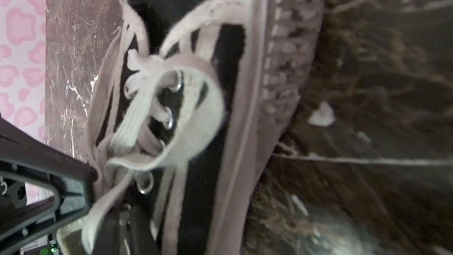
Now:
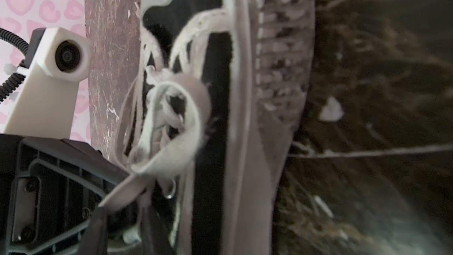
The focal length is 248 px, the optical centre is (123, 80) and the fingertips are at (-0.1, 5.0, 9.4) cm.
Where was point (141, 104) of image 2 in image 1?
[119, 89]
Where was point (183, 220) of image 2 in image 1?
[170, 221]
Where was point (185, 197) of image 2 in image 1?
[173, 198]
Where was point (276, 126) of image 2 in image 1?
[271, 127]
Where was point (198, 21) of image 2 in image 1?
[210, 8]
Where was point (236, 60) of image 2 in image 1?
[247, 57]
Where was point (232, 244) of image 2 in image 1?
[214, 244]
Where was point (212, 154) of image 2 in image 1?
[208, 155]
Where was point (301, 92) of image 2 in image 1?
[297, 95]
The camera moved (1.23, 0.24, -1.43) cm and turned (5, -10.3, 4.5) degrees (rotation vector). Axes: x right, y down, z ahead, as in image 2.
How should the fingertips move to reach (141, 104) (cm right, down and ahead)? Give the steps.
Match in image 1: (119, 89)
Lens distortion: small
Corrected for the turn = (119, 89) rotated by (-5, 10.3, -4.5) degrees = (166, 110)
Disparity in x = 166 − 141 = 25 px
Pixels from centre = 166 − 123 = 43 px
Depth = (focal length × move right − pixels from centre × move ahead) ÷ disparity = (248 × 1.23 − 43 × (-1.43)) ÷ 25 = (305.04 − (-61.49)) ÷ 25 = 366.53 ÷ 25 = 14.7 cm
Right of the camera = (x − centre x) × depth ÷ focal length = (141 − 123) × 14.7 ÷ 248 = 1.1 cm
Down from the camera = (y − centre y) × depth ÷ focal length = (104 − 80) × 14.7 ÷ 248 = 1.4 cm
Offset = (right, down, depth) − fingertips = (1.1, 1.4, 14.7) − (-0.1, 5.0, 9.4) = (1.2, -3.6, 5.3) cm
Is that point where the fingertips would close? no
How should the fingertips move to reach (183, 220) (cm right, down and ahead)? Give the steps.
Match in image 1: (170, 221)
Lens distortion: small
Corrected for the turn = (170, 221) rotated by (-5, 10.3, -4.5) degrees = (236, 254)
Disparity in x = 236 − 183 = 53 px
Pixels from centre = 236 − 123 = 113 px
Depth = (focal length × move right − pixels from centre × move ahead) ÷ disparity = (248 × 1.23 − 113 × (-1.43)) ÷ 53 = (305.04 − (-161.59)) ÷ 53 = 466.63 ÷ 53 = 8.8 cm
Right of the camera ≈ 2.1 cm
Down from the camera ≈ 4.7 cm
Offset = (right, down, depth) − fingertips = (2.1, 4.7, 8.8) − (-0.1, 5.0, 9.4) = (2.2, -0.3, -0.6) cm
Is that point where the fingertips would close? maybe
